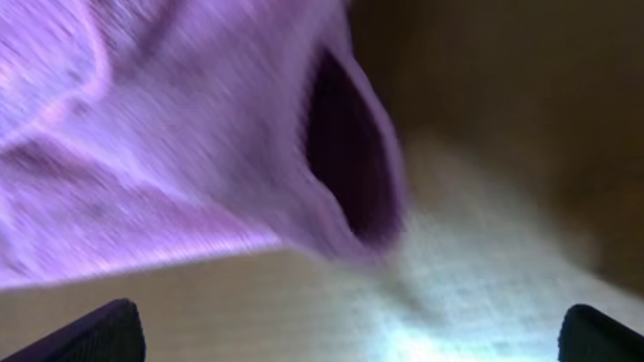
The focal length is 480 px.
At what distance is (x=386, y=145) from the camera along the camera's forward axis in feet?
0.417

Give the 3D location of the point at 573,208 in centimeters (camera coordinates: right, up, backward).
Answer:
(5.9, -0.6, -10.7)

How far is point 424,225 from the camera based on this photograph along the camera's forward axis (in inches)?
4.96

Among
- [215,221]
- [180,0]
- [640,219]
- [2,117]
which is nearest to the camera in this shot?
[640,219]

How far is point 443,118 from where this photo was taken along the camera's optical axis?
4.71 inches

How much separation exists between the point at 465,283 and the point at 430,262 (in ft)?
0.035

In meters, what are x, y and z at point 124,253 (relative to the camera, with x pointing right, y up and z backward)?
(-0.071, -0.026, -0.175)

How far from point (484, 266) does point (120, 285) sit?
14.1 cm

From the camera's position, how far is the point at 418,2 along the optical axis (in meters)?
0.119

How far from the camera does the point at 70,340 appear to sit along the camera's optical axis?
0.261 ft

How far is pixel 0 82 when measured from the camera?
0.181 metres

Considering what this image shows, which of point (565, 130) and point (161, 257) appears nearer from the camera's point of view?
point (565, 130)

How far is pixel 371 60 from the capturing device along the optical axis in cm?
12.7

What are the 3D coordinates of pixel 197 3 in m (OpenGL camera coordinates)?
(-0.033, 0.048, -0.127)

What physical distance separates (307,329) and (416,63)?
3.41 inches

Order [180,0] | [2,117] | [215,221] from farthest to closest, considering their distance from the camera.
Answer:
[2,117], [215,221], [180,0]

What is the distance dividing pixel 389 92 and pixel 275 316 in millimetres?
80

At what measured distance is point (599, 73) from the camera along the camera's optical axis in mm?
101

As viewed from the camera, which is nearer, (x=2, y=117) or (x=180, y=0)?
(x=180, y=0)

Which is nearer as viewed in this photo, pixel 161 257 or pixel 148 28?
pixel 148 28

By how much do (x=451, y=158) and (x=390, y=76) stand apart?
0.089 feet

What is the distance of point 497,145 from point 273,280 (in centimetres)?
8.1

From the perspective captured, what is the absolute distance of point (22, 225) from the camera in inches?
7.63
